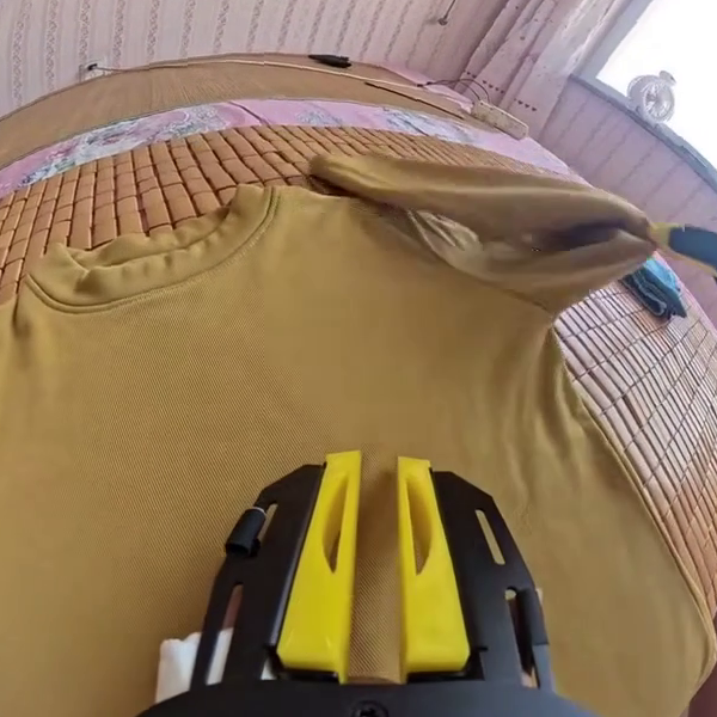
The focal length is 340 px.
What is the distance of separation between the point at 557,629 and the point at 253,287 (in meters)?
0.278

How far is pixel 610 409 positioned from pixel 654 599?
0.166 m

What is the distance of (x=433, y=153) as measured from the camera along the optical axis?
515 mm

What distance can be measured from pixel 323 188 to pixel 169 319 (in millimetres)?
217

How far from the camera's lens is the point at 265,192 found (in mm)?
262

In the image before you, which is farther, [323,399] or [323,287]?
[323,287]

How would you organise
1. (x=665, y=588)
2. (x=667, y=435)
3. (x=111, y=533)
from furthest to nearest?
(x=667, y=435) → (x=665, y=588) → (x=111, y=533)

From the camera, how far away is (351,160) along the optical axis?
1.100 feet

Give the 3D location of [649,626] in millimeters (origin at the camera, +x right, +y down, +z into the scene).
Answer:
(208, 171, 125)

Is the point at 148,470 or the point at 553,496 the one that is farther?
the point at 553,496

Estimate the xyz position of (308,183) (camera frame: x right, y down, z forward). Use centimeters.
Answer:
(-5.2, -18.4, 33.5)

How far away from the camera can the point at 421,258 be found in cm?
27.8

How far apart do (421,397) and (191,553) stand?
0.147 meters

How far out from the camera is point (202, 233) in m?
0.244

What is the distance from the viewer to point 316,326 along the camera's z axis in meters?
0.209

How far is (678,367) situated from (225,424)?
0.585 metres

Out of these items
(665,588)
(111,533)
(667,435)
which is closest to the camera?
(111,533)

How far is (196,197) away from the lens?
287 mm

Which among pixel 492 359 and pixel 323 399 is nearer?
pixel 323 399

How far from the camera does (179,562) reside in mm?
113

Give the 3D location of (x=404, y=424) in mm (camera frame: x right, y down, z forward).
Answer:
(25, 36, 182)

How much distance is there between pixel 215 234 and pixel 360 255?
110 mm

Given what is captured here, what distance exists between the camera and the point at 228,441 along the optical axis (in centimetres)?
15.3
